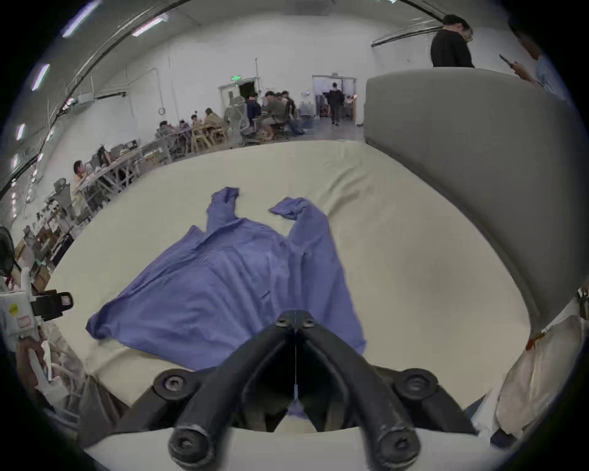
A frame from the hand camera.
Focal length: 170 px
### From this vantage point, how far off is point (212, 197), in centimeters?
52.7 centimeters

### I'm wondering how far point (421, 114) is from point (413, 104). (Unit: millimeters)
80 millimeters

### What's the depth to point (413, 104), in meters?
0.508 meters

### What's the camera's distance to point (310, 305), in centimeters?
25.5 centimeters

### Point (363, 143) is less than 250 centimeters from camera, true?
yes

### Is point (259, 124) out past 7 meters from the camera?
no

